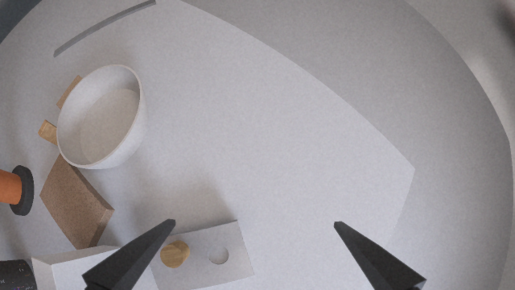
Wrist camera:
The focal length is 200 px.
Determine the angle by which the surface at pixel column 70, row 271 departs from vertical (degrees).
0 deg
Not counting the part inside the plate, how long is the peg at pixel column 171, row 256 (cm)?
3 centimeters
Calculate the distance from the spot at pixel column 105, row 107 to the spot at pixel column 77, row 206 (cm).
15 centimeters
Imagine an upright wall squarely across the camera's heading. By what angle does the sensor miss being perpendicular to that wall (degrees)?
20 deg
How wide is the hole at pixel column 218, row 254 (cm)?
2 centimeters
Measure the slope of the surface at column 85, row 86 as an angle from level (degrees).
81 deg
